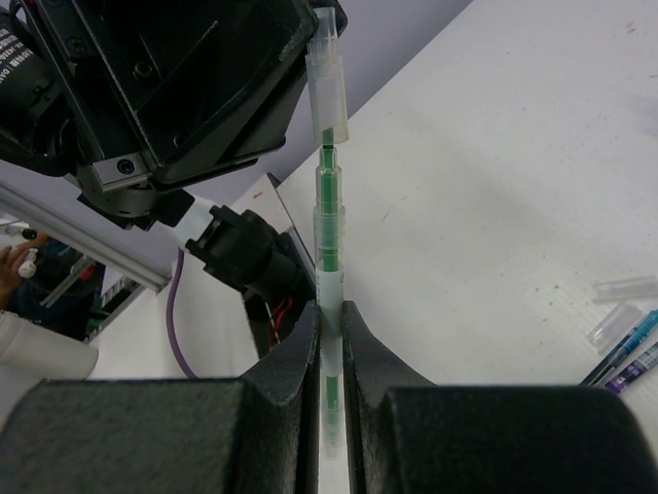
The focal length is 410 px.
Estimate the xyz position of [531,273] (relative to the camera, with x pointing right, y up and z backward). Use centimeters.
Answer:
(17.8, -1.8, -36.9)

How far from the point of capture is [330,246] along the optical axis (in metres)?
0.127

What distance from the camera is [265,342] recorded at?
1.744 ft

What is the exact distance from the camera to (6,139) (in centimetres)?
21.1

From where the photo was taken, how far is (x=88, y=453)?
30 mm

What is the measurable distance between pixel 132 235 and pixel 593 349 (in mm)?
732

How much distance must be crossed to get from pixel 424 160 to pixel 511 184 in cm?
13.7

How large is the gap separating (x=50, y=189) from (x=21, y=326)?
0.267 metres

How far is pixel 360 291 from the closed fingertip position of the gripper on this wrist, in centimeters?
33.8

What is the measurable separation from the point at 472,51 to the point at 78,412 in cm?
68.4

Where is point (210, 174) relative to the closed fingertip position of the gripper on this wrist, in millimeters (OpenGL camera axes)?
(-51, 51, -18)

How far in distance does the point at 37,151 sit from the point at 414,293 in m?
0.343

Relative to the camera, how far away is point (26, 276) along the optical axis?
1321 millimetres

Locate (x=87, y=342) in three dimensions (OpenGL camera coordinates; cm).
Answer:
(-55.8, -19.9, -89.6)

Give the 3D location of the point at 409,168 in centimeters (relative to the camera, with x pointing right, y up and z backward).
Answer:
(9.8, 11.5, -54.7)

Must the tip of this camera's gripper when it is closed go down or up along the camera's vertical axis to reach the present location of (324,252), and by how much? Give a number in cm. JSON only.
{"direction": "up", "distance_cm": 1.8}

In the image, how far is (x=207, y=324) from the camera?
0.636 meters

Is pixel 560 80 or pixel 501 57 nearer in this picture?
pixel 560 80

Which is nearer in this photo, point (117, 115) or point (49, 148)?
point (117, 115)

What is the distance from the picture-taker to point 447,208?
470mm

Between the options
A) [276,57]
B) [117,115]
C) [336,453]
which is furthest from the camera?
[336,453]

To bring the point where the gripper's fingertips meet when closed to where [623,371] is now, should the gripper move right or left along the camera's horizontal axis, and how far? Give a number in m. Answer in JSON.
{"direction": "right", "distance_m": 0.205}

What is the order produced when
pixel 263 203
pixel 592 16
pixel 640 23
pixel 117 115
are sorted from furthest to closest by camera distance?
pixel 263 203 → pixel 592 16 → pixel 640 23 → pixel 117 115

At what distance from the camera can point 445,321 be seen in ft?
1.296

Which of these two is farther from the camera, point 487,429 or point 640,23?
point 640,23

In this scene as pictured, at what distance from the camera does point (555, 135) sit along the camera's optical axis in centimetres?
43.1

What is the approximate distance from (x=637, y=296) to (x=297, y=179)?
53.0 centimetres
